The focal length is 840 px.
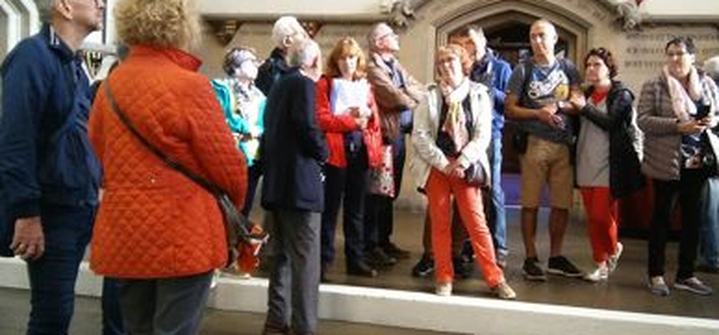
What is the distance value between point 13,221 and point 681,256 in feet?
12.5

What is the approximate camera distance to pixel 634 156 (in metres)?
4.77

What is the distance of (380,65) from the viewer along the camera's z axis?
17.0 ft

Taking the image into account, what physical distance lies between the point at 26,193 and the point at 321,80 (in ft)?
7.71

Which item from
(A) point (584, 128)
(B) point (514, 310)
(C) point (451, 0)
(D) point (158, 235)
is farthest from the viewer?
(C) point (451, 0)

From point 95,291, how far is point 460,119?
2261 mm

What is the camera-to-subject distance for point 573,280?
5.17 metres

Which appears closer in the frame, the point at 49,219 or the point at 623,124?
the point at 49,219

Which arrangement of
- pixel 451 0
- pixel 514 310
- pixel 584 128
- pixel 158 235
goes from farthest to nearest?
1. pixel 451 0
2. pixel 584 128
3. pixel 514 310
4. pixel 158 235

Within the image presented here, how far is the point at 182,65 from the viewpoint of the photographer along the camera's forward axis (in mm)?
2222

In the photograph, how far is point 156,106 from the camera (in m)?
2.13

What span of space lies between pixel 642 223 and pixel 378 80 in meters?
3.33

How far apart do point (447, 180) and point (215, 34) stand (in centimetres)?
565

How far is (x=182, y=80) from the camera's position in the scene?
7.06 feet

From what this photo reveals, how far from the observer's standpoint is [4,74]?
2.53 m

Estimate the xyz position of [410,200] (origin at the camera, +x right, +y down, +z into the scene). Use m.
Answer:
(0.54, 0.35, 8.86)

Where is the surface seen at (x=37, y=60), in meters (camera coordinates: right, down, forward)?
(-0.95, -0.32, 2.50)

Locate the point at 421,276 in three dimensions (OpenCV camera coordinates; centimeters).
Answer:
(38, 67, 514)

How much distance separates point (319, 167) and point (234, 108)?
1.21 m

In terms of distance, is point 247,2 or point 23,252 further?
point 247,2

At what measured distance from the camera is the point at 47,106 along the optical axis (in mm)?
2541

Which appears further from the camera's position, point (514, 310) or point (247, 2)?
point (247, 2)

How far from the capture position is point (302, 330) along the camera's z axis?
377 cm
